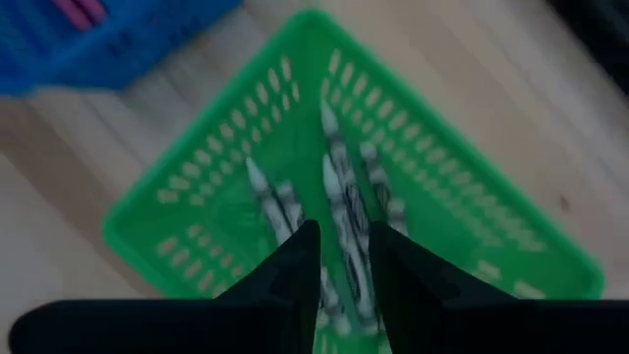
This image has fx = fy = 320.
Input: Of left or right, which half of the picture lacks the part of the green basket at pixel column 184, row 221?
A: left B: right
Output: B: right
Input: If the blue basket at pixel column 46, row 37 were shoved to the right across the picture, would it head toward the middle or the edge?
A: the middle B: the edge
Output: A: the middle
Input: Want the green basket at pixel column 184, row 221 farther from the image centre? Push it from which side, right or left?
A: right B: left
Output: A: right
